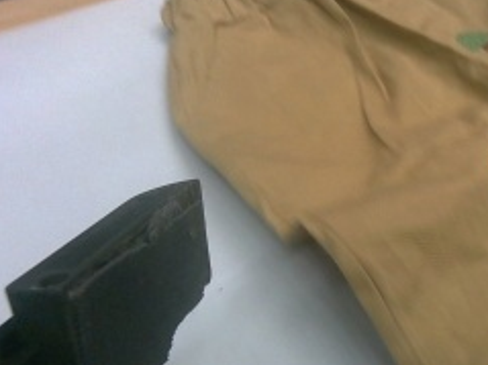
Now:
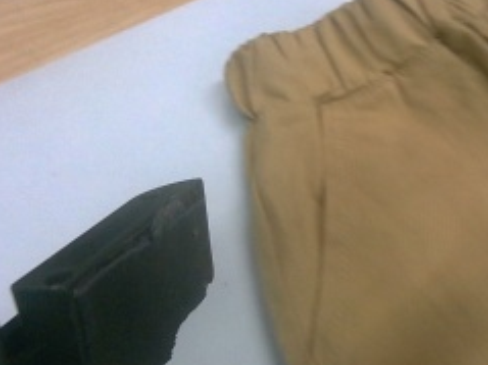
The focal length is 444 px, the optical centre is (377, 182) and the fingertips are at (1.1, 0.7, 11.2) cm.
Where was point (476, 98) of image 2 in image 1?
[313, 20]
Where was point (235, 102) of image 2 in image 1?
[165, 25]
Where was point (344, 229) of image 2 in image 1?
[224, 79]
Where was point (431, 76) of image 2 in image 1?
[287, 10]
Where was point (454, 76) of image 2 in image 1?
[300, 8]
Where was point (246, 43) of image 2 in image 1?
out of view
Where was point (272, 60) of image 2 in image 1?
[188, 0]
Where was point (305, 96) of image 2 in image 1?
[207, 20]
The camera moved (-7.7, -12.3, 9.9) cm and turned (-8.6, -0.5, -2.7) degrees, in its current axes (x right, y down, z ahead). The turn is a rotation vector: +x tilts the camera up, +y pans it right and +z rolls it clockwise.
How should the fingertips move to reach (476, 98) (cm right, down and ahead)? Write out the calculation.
Match in image 1: (313, 20)
Lens distortion: small
Without the rotation = (313, 20) rotated by (8.6, 0.5, 2.7) degrees = (322, -63)
Disparity in y = -63 - 98 = -161 px
Pixels from centre = -63 - 182 = -245 px
Depth = (focal length · move down - pixels from centre · move ahead) / disparity = (444 · (-12.3) - (-245) · 9.9) / (-161) = (-5461.2 - (-2425.5)) / (-161) = -3035.7 / (-161) = 18.9 cm
Right of the camera = (x - centre x) · depth / focal length = (476 - 377) · 18.9 / 444 = 4.2 cm
Down from the camera = (y - centre y) · depth / focal length = (98 - 182) · 18.9 / 444 = -3.6 cm
From the fingertips = (right, down, depth) - fingertips = (4.2, -3.6, 18.9) - (1.1, 0.7, 11.2) = (3.1, -4.3, 7.7) cm
Is that point where the fingertips would close? no
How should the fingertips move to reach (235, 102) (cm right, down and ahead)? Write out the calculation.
Match in image 1: (165, 25)
Lens distortion: small
Without the rotation = (165, 25) rotated by (8.6, 0.5, 2.7) degrees = (165, -65)
Disparity in y = -65 - 102 = -167 px
Pixels from centre = -65 - 182 = -247 px
Depth = (focal length · move down - pixels from centre · move ahead) / disparity = (444 · (-12.3) - (-247) · 9.9) / (-167) = (-5461.2 - (-2445.3)) / (-167) = -3015.9 / (-167) = 18.1 cm
Right of the camera = (x - centre x) · depth / focal length = (235 - 377) · 18.1 / 444 = -5.8 cm
Down from the camera = (y - centre y) · depth / focal length = (102 - 182) · 18.1 / 444 = -3.3 cm
From the fingertips = (right, down, depth) - fingertips = (-5.8, -3.3, 18.1) - (1.1, 0.7, 11.2) = (-6.9, -4.0, 6.9) cm
Is that point where the fingertips would close? no
